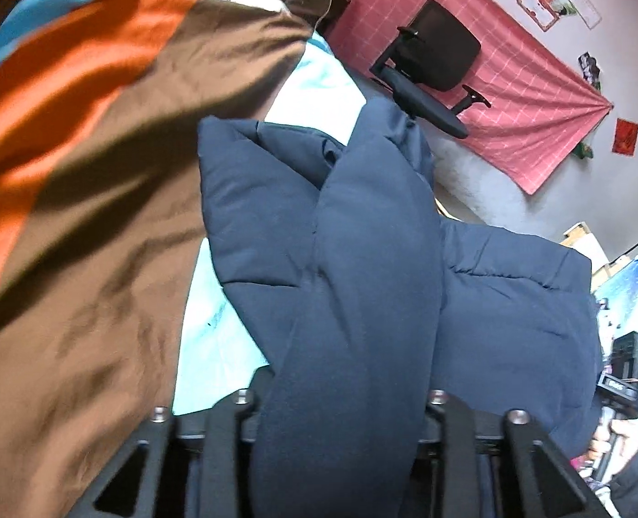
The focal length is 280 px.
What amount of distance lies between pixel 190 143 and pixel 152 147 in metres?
0.039

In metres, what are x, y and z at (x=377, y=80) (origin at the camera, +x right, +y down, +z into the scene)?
(0.327, -1.073, 1.402)

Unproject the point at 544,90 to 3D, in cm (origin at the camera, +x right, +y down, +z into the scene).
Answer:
(144.5, -114.2, 113.4)

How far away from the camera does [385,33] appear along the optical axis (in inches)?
46.37

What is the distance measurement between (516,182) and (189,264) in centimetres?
230.2

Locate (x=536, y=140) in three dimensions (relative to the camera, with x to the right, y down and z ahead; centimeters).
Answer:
(153.7, -87.9, 142.4)

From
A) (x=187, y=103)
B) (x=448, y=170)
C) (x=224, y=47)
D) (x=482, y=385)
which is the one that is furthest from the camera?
(x=448, y=170)

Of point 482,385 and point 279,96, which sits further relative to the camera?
point 279,96

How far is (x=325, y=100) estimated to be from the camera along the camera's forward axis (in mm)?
338

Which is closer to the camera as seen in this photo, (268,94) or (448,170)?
(268,94)

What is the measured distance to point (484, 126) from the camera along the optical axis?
58.65 inches

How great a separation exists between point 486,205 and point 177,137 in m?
2.302

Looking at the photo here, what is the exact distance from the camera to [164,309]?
0.184m

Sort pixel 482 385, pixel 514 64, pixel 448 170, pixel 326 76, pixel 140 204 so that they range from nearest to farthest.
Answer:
1. pixel 482 385
2. pixel 140 204
3. pixel 326 76
4. pixel 514 64
5. pixel 448 170

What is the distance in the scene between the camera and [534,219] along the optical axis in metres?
1.902

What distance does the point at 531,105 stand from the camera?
1.251m

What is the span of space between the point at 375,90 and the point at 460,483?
1856mm

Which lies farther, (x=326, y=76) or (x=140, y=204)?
(x=326, y=76)

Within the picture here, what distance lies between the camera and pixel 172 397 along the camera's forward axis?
0.156 metres

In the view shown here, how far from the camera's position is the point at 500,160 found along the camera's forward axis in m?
1.641

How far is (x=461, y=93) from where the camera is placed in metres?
1.297

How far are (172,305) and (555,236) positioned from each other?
115.65 inches

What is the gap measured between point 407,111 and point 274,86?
1195 mm
